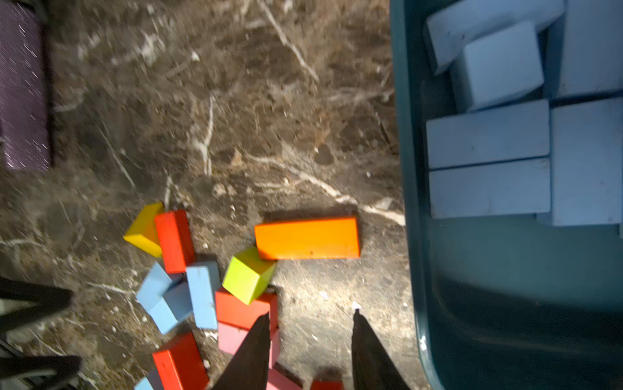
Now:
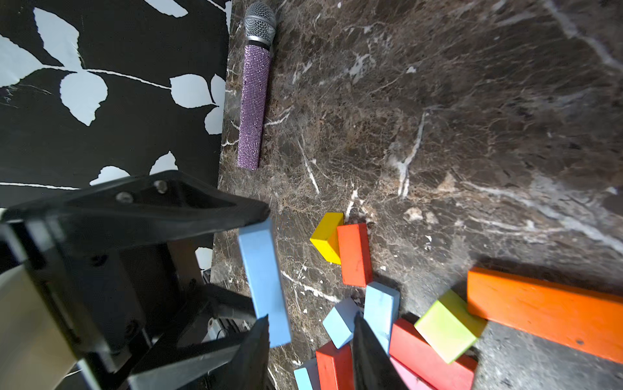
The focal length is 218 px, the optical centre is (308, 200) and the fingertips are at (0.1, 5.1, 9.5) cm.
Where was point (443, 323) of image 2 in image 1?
[237, 274]
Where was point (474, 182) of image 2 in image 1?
[252, 155]
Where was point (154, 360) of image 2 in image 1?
out of view
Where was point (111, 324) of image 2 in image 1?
out of view
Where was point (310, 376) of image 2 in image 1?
[151, 381]
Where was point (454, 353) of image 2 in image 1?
[249, 295]
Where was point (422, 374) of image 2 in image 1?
[241, 324]
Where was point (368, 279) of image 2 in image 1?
[189, 260]
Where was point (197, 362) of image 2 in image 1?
out of view
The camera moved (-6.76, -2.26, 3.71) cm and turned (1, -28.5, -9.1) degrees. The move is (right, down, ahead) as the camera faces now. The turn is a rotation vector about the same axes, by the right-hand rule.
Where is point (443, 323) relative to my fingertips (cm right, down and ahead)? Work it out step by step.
Same point in image 1: (237, 274)
Lens distortion: small
Without the rotation = (237, 274) rotated by (-1, 28.5, 9.1) degrees = (337, 272)
Shift in x = 337 - 443 = -106 px
Pixels from centre = 337 - 308 = 29 px
Depth = (focal length * move right - pixels from centre * move ahead) / shift = (218 * (-6.76) - 29 * 3.71) / (-106) = (-1473.68 - 107.59) / (-106) = -1581.27 / (-106) = 14.9 cm
Right of the camera ~ 9.2 cm
Down from the camera ~ 7.8 cm
From the fingertips = (right, down, depth) - fingertips = (9.2, 7.8, 14.9) - (0.1, 5.1, 9.5) = (9.1, 2.7, 5.4) cm
If I closed now, would that point be between the fingertips? no
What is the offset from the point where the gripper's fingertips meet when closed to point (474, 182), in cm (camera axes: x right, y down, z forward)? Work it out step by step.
Same point in image 1: (252, 155)
Lens distortion: small
Without the rotation = (252, 155) rotated by (-1, 28.5, 9.1) degrees = (370, 159)
Shift in x = 370 - 474 = -104 px
Pixels from centre = 370 - 308 = 62 px
Depth = (focal length * move right - pixels from centre * move ahead) / shift = (218 * (-6.76) - 62 * 3.71) / (-104) = (-1473.68 - 230.02) / (-104) = -1703.7 / (-104) = 16.4 cm
Right of the camera = (x - centre x) * depth / focal length = (474 - 308) * 16.4 / 218 = 12.5 cm
Down from the camera = (y - centre y) * depth / focal length = (182 - 200) * 16.4 / 218 = -1.4 cm
From the fingertips = (right, down, depth) - fingertips = (12.5, -1.4, 16.4) - (0.1, 5.1, 9.5) = (12.4, -6.5, 6.9) cm
If I closed now, would that point be between the fingertips? no
